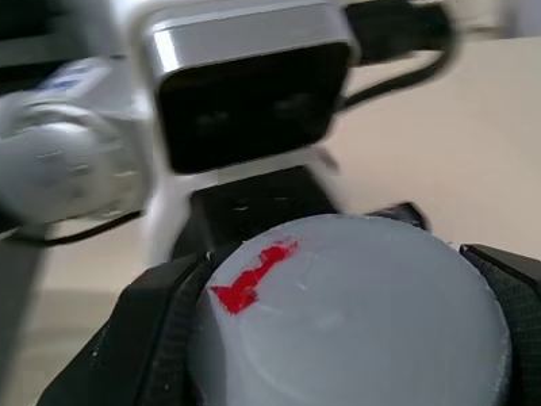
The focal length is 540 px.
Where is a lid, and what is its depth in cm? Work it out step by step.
Pixel: (346, 356)
Endpoints: (194, 378), (507, 378)
Apparent span = 507 - 194 = 313 px
Physical span ≈ 4.2 cm
Distance from the camera = focal length * physical span / apparent span = 540 * 4.2 / 313 = 7.2 cm
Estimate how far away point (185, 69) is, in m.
0.098
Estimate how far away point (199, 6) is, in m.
0.101
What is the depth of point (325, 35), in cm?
10.5
